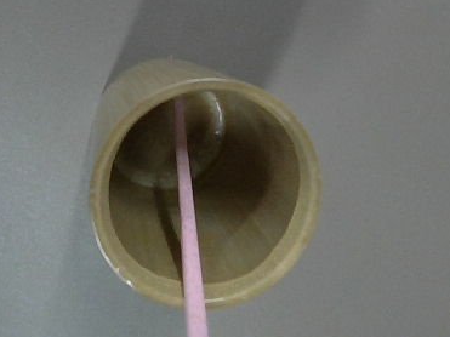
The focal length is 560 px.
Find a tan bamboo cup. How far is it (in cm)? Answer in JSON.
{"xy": [238, 241], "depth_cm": 22.7}
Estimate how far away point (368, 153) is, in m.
0.335
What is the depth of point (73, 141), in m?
0.312
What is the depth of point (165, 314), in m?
0.334
